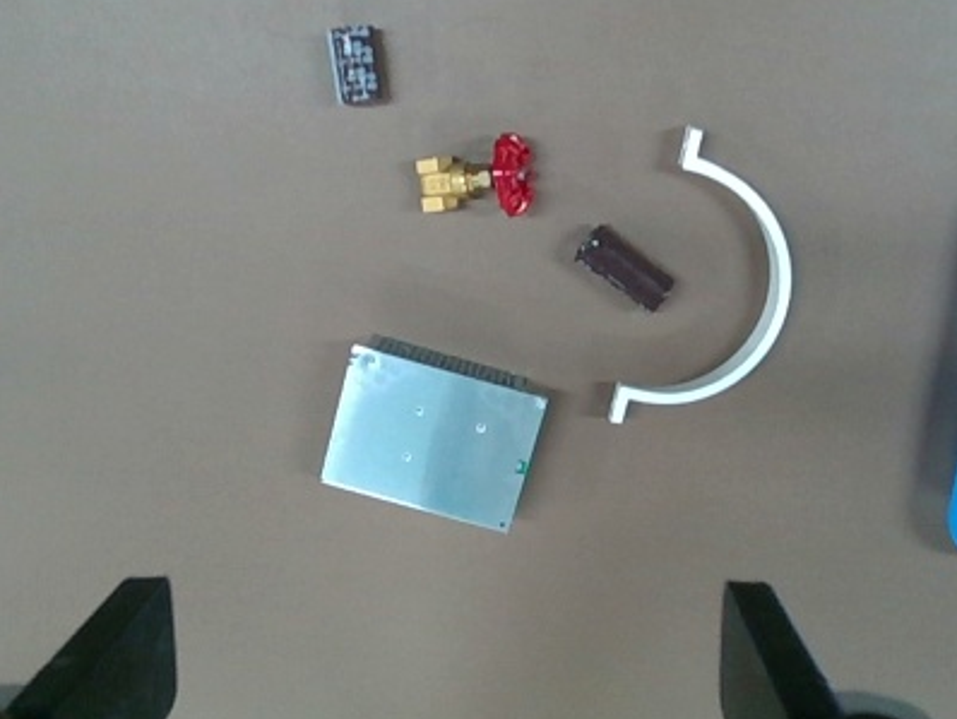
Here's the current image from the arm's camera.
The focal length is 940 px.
Query: What is the fingertip distance to the red handwheel? Round it.
Result: 43 centimetres.
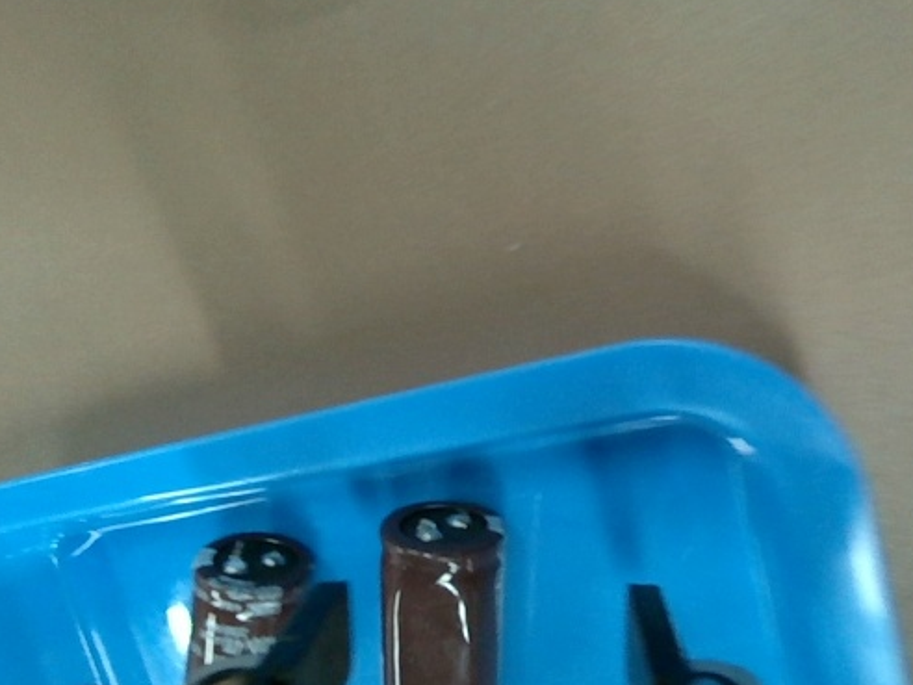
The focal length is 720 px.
Query: What is the fingertip distance to the tray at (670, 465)? Round it.
Result: 6 centimetres.
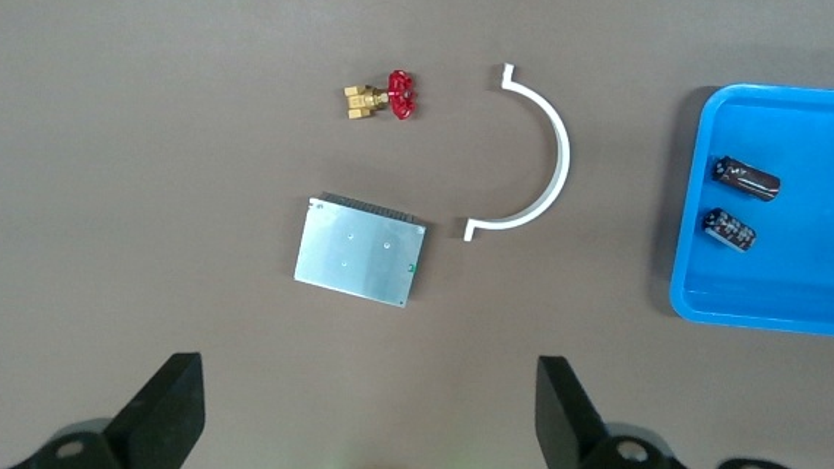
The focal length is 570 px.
Query: What is the fingertip distance to the red handwheel? Round it.
Result: 45 centimetres.
